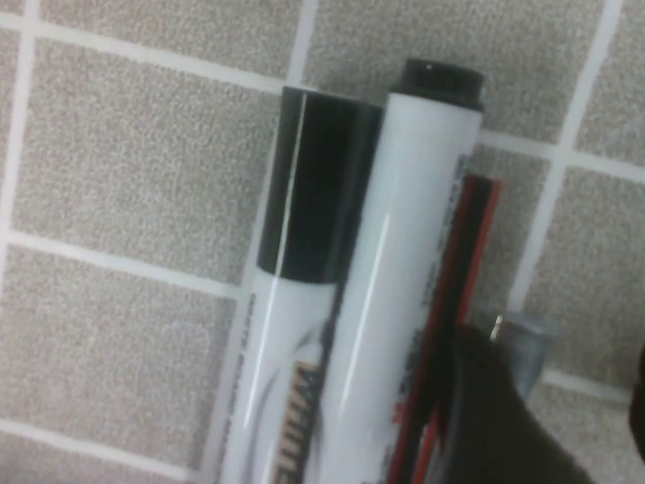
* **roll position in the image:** not in this picture
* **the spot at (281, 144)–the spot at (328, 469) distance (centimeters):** 6
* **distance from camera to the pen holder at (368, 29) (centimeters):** not found
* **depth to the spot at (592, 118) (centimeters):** 12
